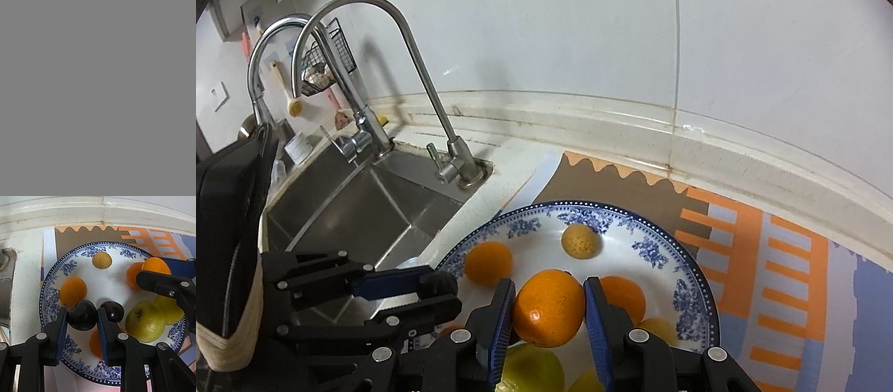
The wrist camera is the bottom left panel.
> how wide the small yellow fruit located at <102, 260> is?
I'd estimate 30 mm.
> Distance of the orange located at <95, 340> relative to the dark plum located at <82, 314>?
I'd say 37 mm.
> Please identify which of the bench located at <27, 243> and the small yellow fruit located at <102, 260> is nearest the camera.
It looks like the small yellow fruit is nearer.
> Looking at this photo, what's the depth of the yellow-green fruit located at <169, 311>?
Somewhere near 132 mm.
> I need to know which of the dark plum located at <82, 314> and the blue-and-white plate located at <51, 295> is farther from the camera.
The blue-and-white plate sits farther back.
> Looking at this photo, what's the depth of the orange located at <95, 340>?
Looks like 121 mm.
